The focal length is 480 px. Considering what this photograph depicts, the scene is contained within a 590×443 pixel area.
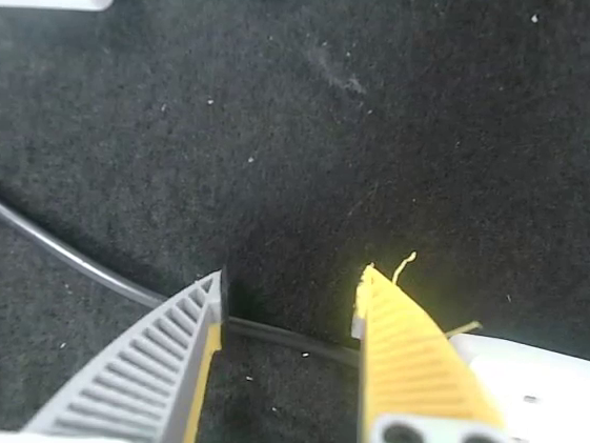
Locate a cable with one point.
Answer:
(48, 247)

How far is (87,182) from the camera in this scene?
4.77 inches

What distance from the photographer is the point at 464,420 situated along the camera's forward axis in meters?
0.080

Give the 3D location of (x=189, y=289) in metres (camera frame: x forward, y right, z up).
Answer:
(0.111, -0.025, -0.016)

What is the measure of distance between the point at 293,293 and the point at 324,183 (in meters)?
0.031

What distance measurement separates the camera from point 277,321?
0.133 meters

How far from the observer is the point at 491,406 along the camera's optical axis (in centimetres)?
8.2

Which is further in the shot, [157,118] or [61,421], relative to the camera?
[157,118]

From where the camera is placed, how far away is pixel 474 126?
135 millimetres

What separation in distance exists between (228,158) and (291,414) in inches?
2.93

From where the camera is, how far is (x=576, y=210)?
14.2cm

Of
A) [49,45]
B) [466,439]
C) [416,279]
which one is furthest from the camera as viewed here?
[416,279]

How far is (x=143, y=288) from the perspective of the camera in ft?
0.412

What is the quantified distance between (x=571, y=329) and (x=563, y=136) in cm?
5.7

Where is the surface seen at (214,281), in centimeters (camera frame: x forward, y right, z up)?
(11.6, -2.0, -1.5)

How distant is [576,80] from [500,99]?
0.076 ft

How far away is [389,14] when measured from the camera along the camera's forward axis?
0.127 meters

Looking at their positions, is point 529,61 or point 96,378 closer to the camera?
point 96,378
